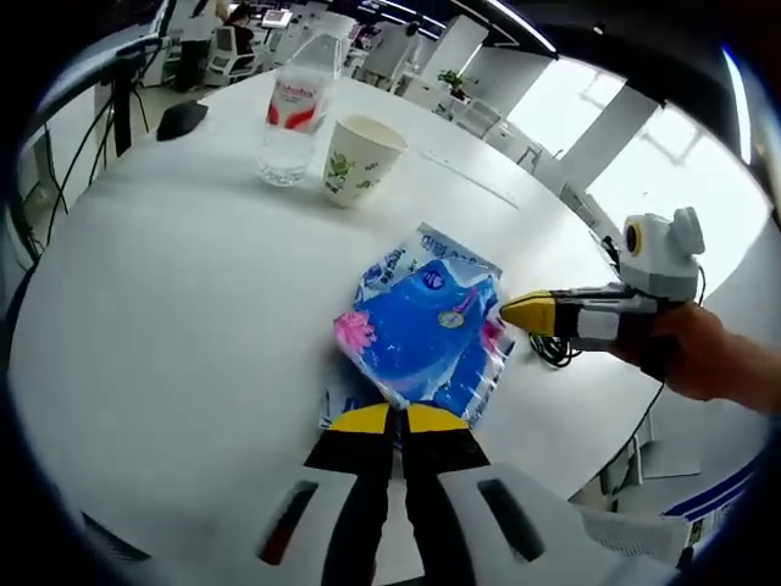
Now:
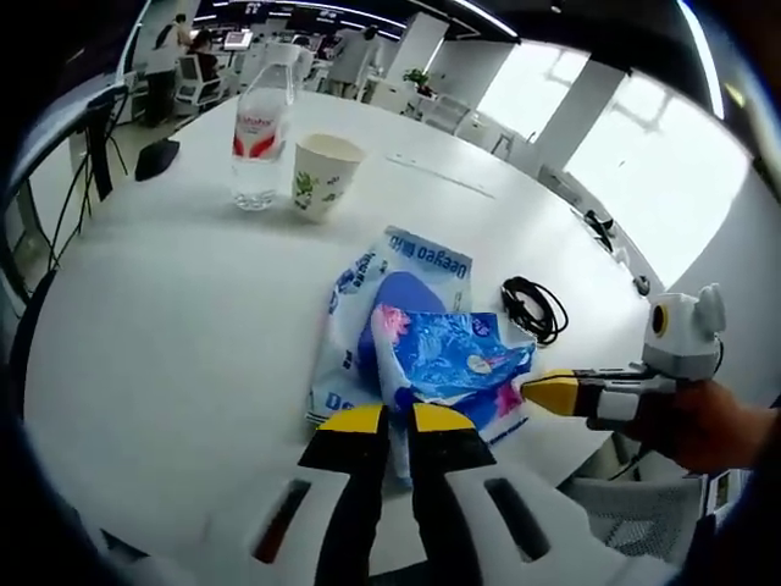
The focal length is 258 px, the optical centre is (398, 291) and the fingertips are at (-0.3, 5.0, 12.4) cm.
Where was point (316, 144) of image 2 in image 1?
[357, 126]
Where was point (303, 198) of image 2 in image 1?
[335, 180]
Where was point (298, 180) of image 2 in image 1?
[332, 160]
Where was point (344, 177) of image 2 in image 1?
[383, 165]
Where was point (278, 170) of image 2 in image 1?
[312, 147]
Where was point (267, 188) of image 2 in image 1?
[298, 165]
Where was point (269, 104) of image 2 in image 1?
[312, 75]
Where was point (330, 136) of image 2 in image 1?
[370, 120]
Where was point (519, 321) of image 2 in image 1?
[538, 340]
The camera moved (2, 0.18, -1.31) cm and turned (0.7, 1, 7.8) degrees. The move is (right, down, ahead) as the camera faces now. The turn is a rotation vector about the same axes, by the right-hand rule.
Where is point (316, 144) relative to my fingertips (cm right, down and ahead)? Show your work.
In image 1: (357, 126)
Lens distortion: too large to triangulate
Depth ≈ 22.9 cm
Right of the camera ≈ -8.6 cm
Down from the camera ≈ -15.4 cm
From the fingertips = (right, down, depth) − fingertips = (-8.6, -15.4, 22.9) − (-0.3, 5.0, 12.4) = (-8.3, -20.4, 10.5) cm
Is that point where the fingertips would close? no
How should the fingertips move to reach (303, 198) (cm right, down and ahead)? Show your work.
In image 1: (335, 180)
Lens distortion: too large to triangulate
Depth ≈ 23.6 cm
Right of the camera ≈ -9.6 cm
Down from the camera ≈ -9.4 cm
From the fingertips = (right, down, depth) − fingertips = (-9.6, -9.4, 23.6) − (-0.3, 5.0, 12.4) = (-9.3, -14.4, 11.2) cm
Is that point where the fingertips would close? no
